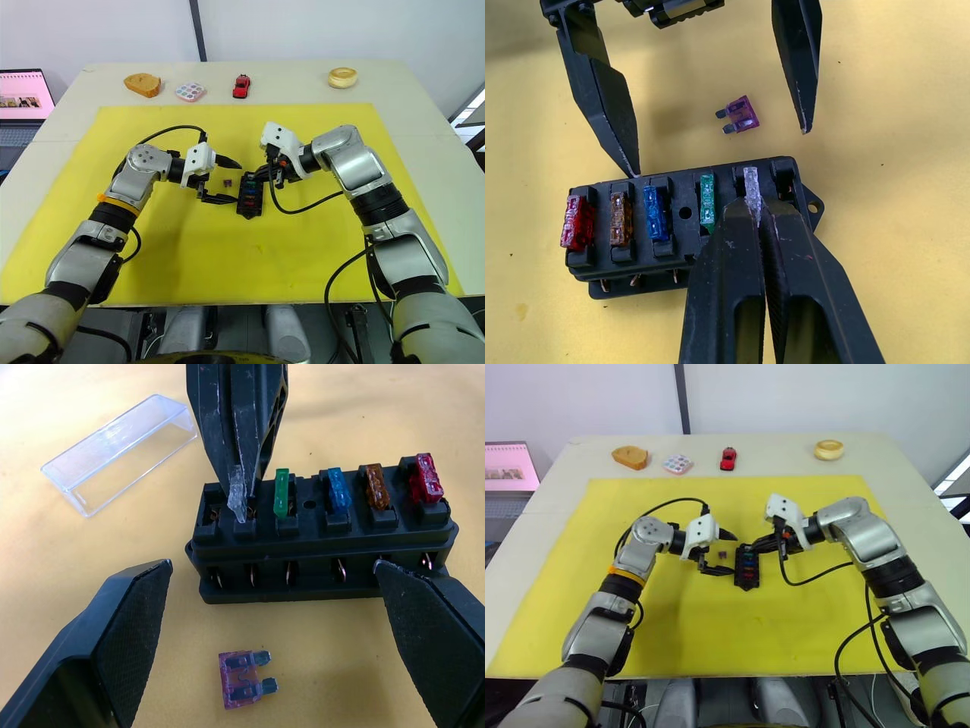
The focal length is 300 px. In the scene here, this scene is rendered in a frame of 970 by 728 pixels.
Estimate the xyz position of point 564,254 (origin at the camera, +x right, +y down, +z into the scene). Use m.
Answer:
(-0.075, 0.034, 0.138)

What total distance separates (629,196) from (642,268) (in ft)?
0.091

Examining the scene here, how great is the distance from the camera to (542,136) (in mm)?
160

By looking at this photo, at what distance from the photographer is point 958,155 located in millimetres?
137

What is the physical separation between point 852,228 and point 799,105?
0.058 meters

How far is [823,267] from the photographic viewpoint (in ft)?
0.211

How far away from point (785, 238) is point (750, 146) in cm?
8.4

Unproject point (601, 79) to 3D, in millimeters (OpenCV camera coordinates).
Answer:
(-51, -40, 120)

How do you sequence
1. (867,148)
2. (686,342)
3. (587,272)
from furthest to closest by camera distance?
(867,148) > (587,272) > (686,342)

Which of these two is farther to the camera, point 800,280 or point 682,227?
point 682,227

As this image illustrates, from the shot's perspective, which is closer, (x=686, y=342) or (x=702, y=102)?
(x=686, y=342)

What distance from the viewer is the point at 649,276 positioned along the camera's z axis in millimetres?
121

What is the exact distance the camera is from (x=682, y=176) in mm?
121

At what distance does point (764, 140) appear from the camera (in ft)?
0.490

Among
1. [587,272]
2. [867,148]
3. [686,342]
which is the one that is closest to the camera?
[686,342]

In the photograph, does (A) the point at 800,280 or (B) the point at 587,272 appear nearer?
(A) the point at 800,280

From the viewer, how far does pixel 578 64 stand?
4.64 inches

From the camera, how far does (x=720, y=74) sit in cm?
16.5

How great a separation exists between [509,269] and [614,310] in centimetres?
5.4

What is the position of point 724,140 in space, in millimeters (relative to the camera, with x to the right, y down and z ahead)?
(-1, -20, 152)

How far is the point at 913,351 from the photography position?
11.0cm

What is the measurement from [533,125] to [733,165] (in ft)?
0.390

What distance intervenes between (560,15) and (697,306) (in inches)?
4.87
